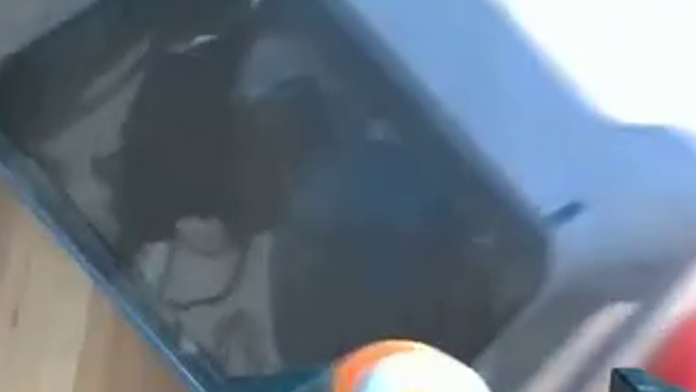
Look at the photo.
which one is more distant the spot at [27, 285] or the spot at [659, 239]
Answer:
The spot at [659, 239].
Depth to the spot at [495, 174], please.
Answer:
10.3 inches.
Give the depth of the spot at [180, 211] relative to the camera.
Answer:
9.3 inches.
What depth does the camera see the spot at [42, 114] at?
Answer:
9.4 inches.
